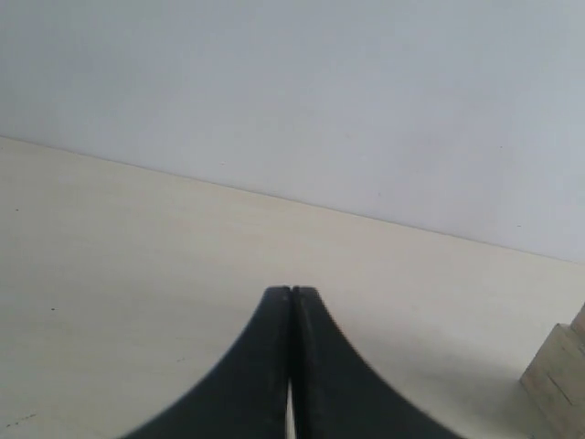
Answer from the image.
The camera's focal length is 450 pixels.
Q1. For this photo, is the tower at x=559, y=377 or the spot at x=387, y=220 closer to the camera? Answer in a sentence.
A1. For the tower at x=559, y=377 versus the spot at x=387, y=220, closer to the camera is the tower at x=559, y=377.

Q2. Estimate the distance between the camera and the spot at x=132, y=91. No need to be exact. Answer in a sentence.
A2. The distance between the lens and the spot at x=132, y=91 is 64 cm.

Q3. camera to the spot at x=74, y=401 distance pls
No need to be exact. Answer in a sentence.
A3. The depth of the spot at x=74, y=401 is 33 cm.

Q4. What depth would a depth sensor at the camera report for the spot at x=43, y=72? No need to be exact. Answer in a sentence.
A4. The distance from the camera to the spot at x=43, y=72 is 62 cm.

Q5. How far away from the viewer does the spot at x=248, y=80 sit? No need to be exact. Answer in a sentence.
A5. The image puts the spot at x=248, y=80 at a depth of 63 cm.

